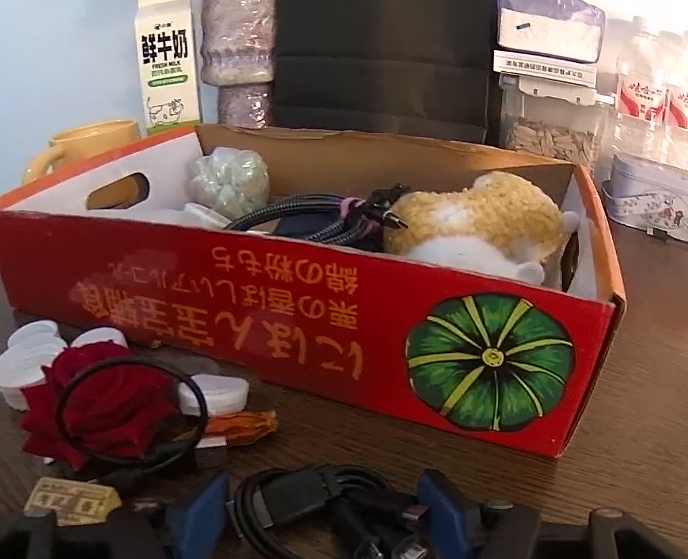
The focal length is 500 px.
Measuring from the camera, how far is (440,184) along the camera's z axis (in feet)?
1.229

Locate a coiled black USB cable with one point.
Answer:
(316, 511)

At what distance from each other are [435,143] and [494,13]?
209 mm

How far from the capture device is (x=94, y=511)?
0.440 ft

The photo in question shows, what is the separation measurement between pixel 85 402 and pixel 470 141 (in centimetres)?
46.1

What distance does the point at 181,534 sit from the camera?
8.3 centimetres

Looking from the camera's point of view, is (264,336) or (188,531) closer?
(188,531)

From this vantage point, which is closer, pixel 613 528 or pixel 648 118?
pixel 613 528

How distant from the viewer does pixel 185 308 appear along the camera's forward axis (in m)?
0.211

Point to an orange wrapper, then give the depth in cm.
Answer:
[248,426], 17.8 cm

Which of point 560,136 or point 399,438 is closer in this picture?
point 399,438

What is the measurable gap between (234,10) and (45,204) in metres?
0.393

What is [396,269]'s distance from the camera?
0.164m

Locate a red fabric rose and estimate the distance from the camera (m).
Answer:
(99, 409), 0.157 m

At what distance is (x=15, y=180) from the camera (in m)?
1.099

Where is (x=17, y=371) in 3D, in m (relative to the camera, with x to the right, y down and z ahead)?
(-0.149, 0.037, 0.193)

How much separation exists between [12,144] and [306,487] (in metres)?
1.298

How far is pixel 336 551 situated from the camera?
13.0cm

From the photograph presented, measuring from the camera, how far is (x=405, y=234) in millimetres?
248

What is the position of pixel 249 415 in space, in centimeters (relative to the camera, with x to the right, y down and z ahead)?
(-3.5, 5.1, 18.2)

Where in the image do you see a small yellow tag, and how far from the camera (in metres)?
(72, 501), 0.137 metres
